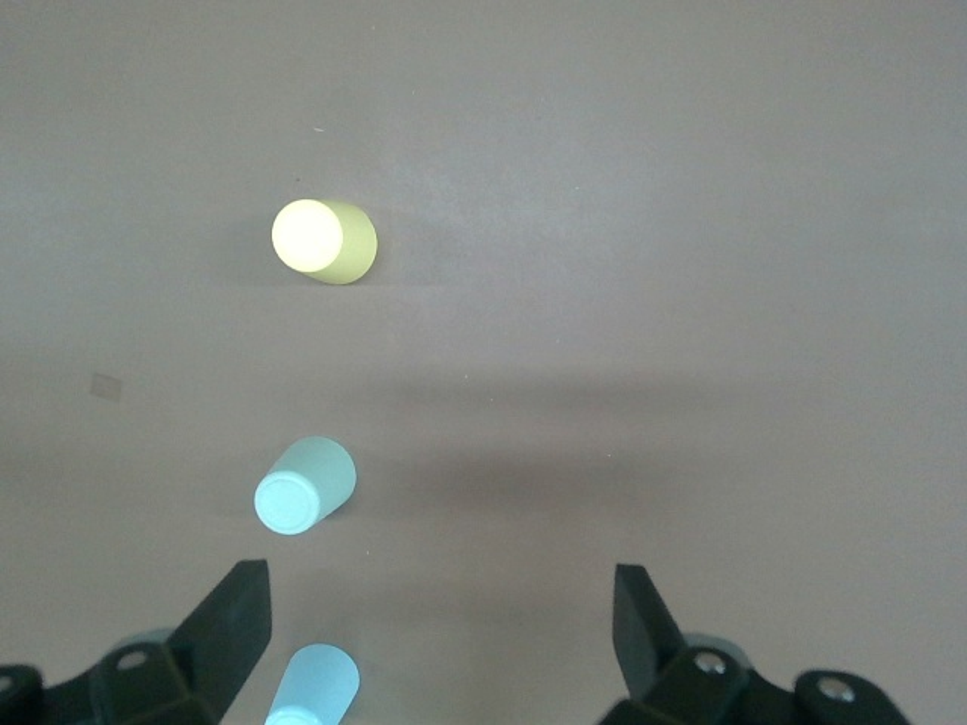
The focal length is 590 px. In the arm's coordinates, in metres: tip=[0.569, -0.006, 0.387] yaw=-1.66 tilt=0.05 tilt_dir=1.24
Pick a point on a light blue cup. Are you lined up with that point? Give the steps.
Light blue cup: pixel (310, 482)
Spot straight below the gripper: (493, 385)
Gap right in the picture ≈ -0.151 m
Gap up in the picture ≈ -0.071 m
Picture right, in the arm's axes = (cos(yaw), sin(yaw)) = (cos(-1.66), sin(-1.66)) = (-0.089, -0.996)
Picture up, in the arm's axes = (-sin(yaw), cos(yaw)) = (0.996, -0.089)
Move = gap right × picture right + gap up × picture up = -0.151 × (-0.089, -0.996) + (-0.071) × (0.996, -0.089) = (-0.057, 0.157) m
Goal = tip + move = (0.569, -0.006) + (-0.057, 0.157) = (0.512, 0.151) m
Length of the move = √((-0.057)² + 0.157²) = 0.167 m
Lined up (within 0.02 m)? 0.167 ≥ 0.02, so no
